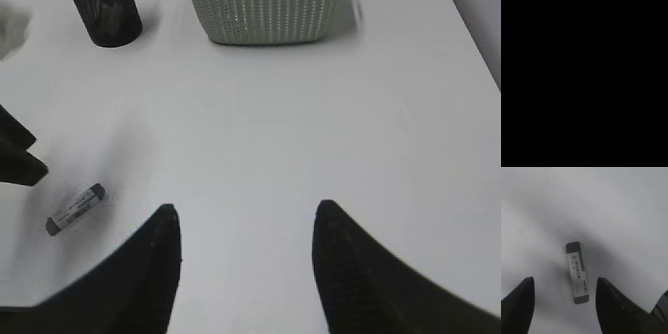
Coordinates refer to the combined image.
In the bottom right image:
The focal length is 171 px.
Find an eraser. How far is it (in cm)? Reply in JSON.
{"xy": [577, 273], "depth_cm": 17.5}
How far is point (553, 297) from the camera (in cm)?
18.3
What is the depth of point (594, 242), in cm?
18.8
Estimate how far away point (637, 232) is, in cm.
19.2
